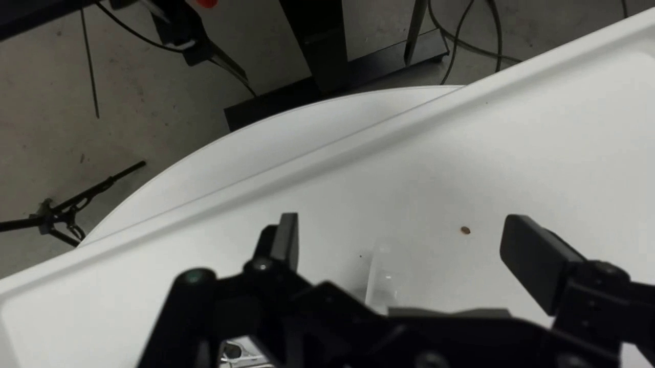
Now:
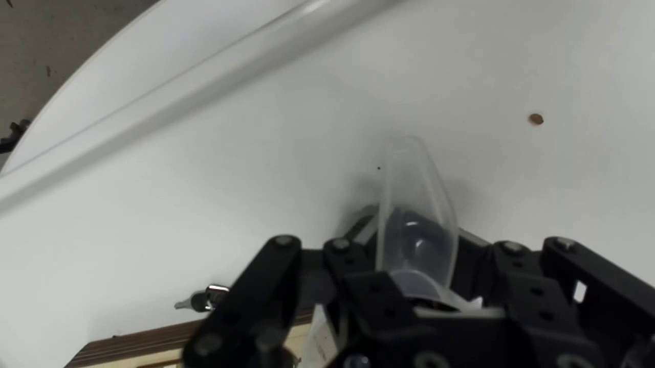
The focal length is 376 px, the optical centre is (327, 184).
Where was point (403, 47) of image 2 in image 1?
[379, 178]
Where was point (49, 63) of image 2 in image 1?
[85, 152]
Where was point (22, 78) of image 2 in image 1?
[56, 162]
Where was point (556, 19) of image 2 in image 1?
[472, 169]
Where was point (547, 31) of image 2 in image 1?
[467, 176]
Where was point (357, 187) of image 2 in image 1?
[345, 268]
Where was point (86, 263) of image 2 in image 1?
[131, 315]
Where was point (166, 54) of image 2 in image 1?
[221, 167]
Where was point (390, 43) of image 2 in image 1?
[370, 174]
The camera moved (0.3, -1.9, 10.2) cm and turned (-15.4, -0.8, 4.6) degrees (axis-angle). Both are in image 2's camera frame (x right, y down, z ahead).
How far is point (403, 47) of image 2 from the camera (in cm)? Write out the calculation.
Match in image 1: (379, 178)
Lens distortion: small
Without the rotation = (379, 178) rotated by (15.4, 0.8, -4.6) degrees = (382, 69)
Parallax in y = 69 - 47 = 22 px
Pixels from centre = 69 - 184 = -115 px
Depth = (focal length * move down - pixels from centre * move ahead) / parallax = (376 * (-1.9) - (-115) * 10.2) / 22 = (-714.4 - (-1173)) / 22 = 458.6 / 22 = 20.8 cm
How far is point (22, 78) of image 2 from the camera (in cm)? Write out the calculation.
Match in image 1: (56, 162)
Lens distortion: small
Without the rotation = (56, 162) rotated by (15.4, 0.8, -4.6) degrees = (47, 80)
Parallax in x = 47 - 22 = 25 px
Pixels from centre = 47 - 327 = -280 px
Depth = (focal length * move right - pixels from centre * move ahead) / parallax = (376 * 0.3 - (-280) * 10.2) / 25 = (112.8 - (-2856)) / 25 = 2968.8 / 25 = 118.8 cm
